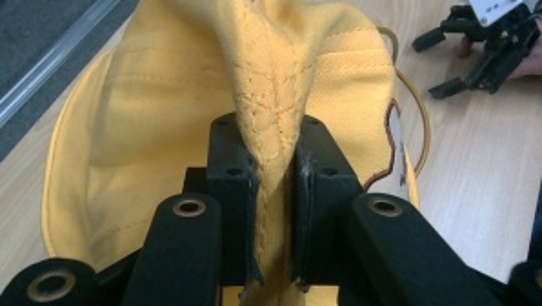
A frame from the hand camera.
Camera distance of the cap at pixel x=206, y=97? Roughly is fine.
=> Somewhere near 6 inches.
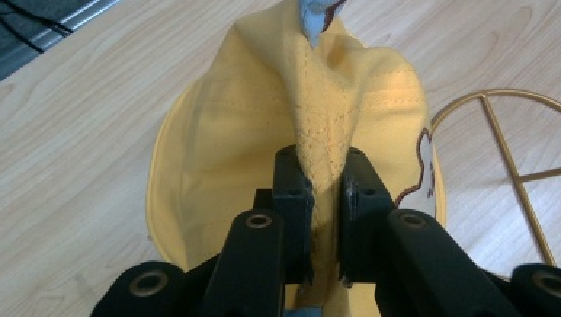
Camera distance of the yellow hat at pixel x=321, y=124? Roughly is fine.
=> Somewhere near 4 inches.
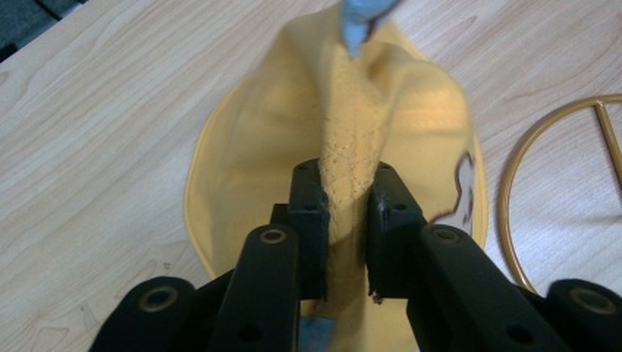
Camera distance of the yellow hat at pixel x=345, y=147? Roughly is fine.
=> Somewhere near 4 inches.
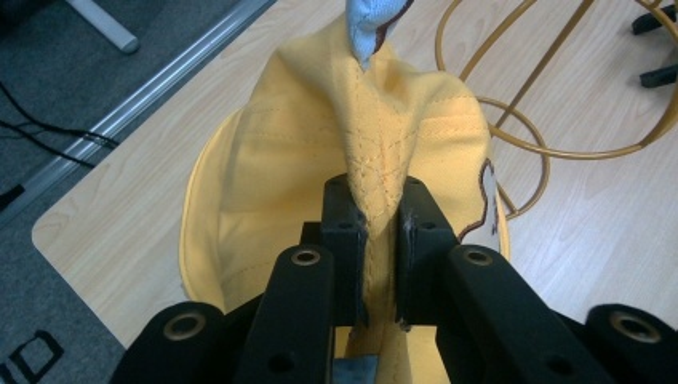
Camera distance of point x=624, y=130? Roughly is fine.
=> Somewhere near 16 inches.
